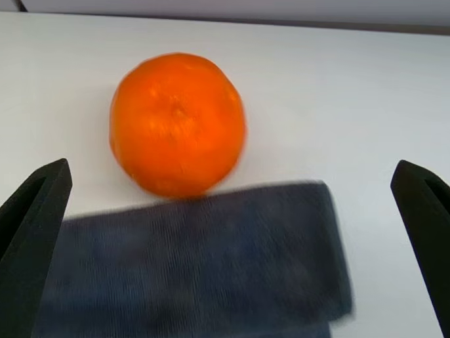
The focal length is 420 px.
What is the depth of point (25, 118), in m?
0.273
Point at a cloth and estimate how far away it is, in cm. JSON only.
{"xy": [197, 279], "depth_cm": 24.5}
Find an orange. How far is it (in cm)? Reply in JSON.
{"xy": [176, 105], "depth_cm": 21.1}
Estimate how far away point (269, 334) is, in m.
0.246
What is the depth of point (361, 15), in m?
0.299
